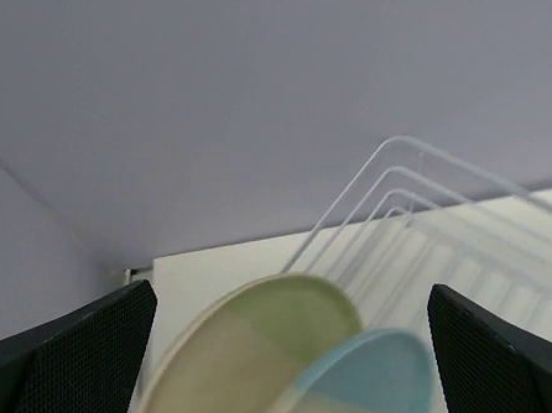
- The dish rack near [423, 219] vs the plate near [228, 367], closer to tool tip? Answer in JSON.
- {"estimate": "plate"}
